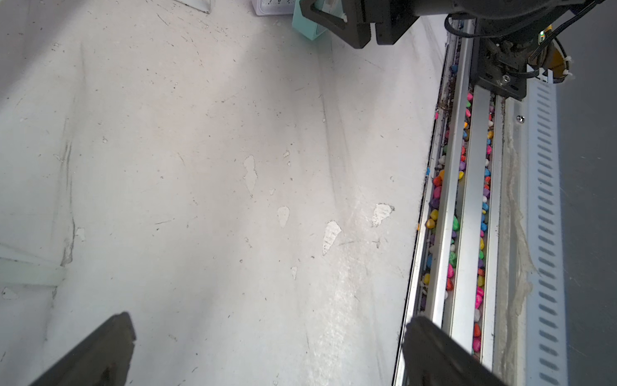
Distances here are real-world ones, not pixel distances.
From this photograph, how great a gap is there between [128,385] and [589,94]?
61.7cm

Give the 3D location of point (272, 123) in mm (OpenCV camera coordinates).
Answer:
(-39, -66, 279)

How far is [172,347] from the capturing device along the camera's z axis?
0.661 ft

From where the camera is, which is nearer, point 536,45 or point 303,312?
point 303,312

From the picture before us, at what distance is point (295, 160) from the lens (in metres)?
0.28

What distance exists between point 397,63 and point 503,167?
6.47 inches

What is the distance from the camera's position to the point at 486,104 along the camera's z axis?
37.3 cm

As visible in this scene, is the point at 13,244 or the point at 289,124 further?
the point at 289,124

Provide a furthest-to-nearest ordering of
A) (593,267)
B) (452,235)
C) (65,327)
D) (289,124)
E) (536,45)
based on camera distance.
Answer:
1. (536,45)
2. (593,267)
3. (452,235)
4. (289,124)
5. (65,327)

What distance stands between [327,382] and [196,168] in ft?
0.64

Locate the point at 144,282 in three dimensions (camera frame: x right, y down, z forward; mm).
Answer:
(-128, 65, 206)

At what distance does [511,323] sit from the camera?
0.29 m

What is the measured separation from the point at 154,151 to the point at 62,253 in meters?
0.10

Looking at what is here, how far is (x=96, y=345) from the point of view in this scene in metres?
0.07

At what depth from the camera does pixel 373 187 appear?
29.2cm

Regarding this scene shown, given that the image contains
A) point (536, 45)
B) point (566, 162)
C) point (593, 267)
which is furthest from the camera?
point (536, 45)

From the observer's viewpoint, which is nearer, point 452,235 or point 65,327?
point 65,327

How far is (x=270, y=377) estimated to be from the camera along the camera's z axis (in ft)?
0.71

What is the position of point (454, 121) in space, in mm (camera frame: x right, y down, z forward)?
(169, -81, 352)

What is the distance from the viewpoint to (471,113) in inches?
14.25

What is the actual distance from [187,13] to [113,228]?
23.1 cm

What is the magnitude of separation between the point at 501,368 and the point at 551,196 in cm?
18.9

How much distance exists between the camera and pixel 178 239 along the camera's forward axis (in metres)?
0.22
